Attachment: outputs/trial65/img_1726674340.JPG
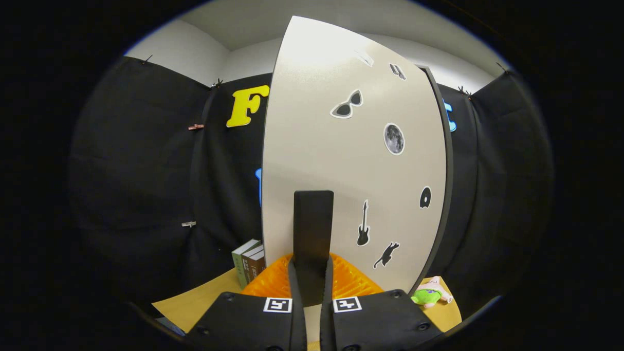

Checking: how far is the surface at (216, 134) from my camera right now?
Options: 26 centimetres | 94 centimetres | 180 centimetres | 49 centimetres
94 centimetres
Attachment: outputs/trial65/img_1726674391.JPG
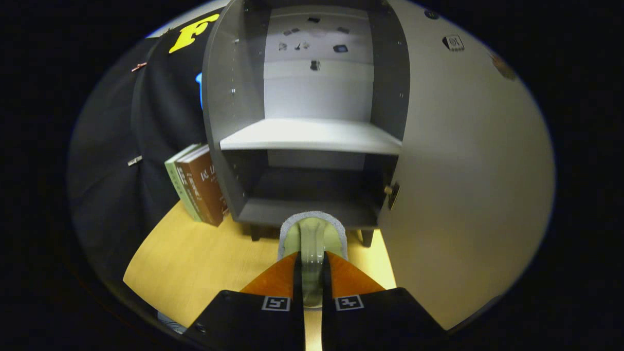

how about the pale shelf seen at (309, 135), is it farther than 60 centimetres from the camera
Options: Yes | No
No
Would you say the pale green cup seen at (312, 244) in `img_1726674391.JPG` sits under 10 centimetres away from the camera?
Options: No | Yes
No
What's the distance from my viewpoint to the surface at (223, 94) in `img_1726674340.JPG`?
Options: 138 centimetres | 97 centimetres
97 centimetres
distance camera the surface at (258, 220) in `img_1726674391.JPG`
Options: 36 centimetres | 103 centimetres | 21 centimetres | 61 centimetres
36 centimetres
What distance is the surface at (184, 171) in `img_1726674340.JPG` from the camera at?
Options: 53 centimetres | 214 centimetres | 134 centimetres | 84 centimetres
84 centimetres
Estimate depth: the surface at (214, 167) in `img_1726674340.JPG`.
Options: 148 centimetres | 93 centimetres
93 centimetres
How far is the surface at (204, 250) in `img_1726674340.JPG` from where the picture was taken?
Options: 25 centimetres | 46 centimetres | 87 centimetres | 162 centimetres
87 centimetres
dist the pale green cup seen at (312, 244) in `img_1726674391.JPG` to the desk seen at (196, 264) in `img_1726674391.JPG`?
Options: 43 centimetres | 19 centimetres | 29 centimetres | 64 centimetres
43 centimetres
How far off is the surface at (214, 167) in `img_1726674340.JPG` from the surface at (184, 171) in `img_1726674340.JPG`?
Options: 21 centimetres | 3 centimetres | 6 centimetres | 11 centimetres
21 centimetres
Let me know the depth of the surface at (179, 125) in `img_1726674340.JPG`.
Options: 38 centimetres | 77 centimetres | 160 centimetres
77 centimetres
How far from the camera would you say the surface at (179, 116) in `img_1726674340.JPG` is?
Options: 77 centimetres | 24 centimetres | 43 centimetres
77 centimetres
